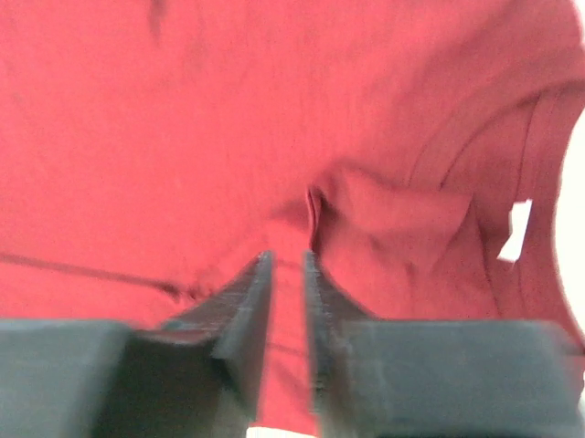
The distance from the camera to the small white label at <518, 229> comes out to 22 centimetres.
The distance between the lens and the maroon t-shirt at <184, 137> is 26 centimetres.
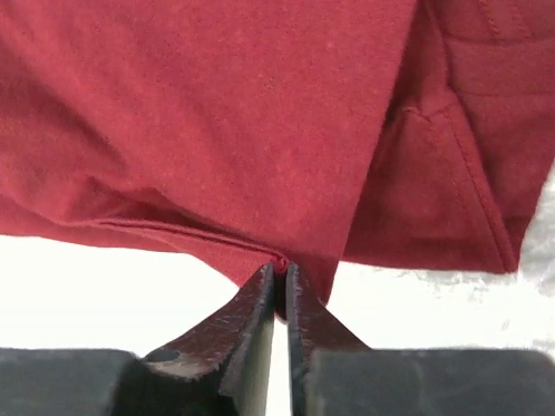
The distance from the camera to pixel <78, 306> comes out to 25 centimetres.
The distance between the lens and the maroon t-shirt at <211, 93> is 18 centimetres.
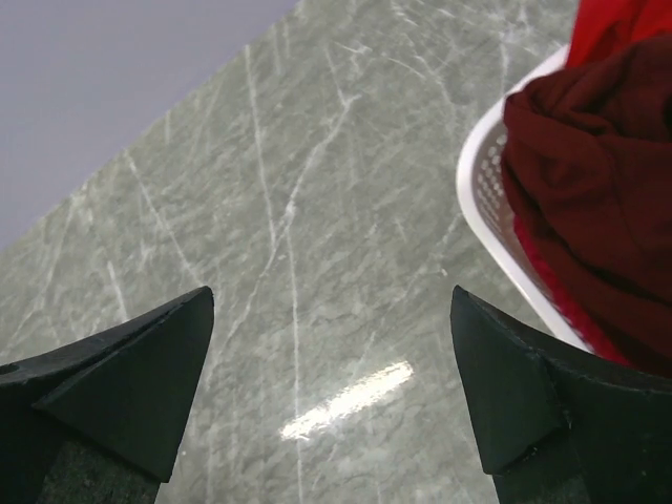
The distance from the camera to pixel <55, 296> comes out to 59 centimetres.
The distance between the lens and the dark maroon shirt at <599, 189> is 24 centimetres.
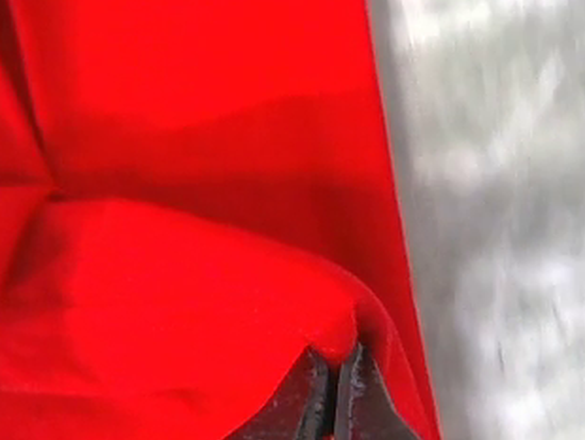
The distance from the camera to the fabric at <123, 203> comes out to 22 centimetres.
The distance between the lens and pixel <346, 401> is 11 centimetres.
